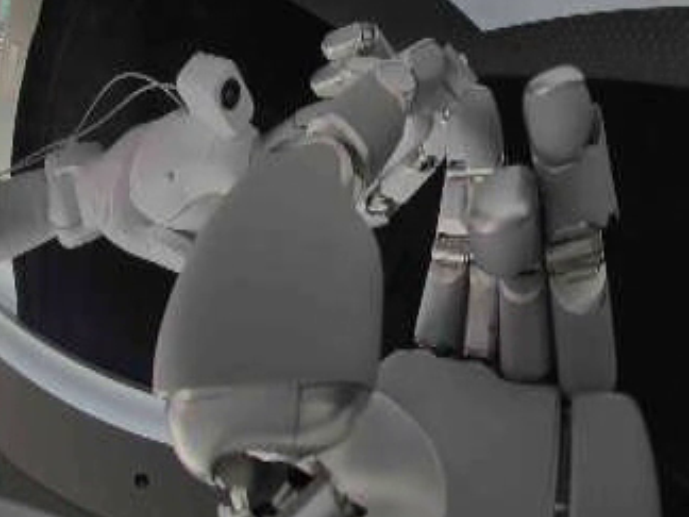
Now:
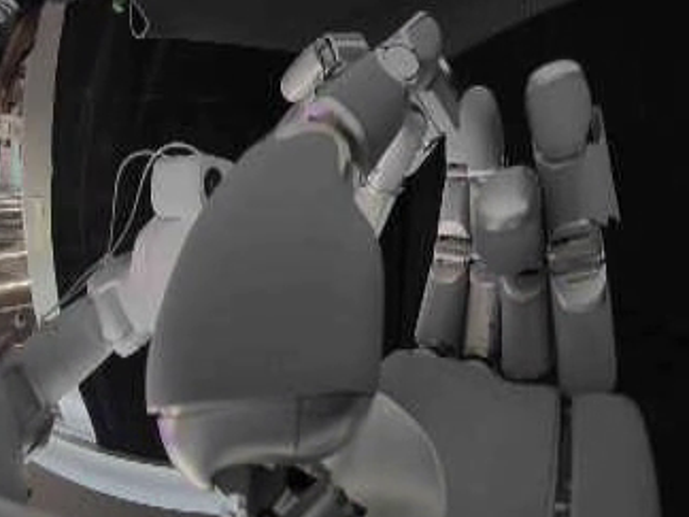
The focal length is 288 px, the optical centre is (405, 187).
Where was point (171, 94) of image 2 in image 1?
out of view
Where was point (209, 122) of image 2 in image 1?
[201, 38]
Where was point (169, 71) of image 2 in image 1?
out of view
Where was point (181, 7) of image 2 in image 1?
out of view
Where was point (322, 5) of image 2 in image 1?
out of view
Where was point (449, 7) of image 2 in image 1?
[458, 35]
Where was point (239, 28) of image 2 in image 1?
out of view
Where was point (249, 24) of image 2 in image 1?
out of view
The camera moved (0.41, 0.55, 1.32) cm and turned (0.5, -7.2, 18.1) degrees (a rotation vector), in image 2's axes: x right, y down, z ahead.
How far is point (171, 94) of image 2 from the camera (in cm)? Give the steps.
Same point in image 1: out of view, so can't triangulate
Depth ~ 89.4 cm
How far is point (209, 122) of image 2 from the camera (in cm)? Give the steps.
Same point in image 1: (201, 38)
Lens distortion: too large to triangulate
Depth ~ 96.7 cm
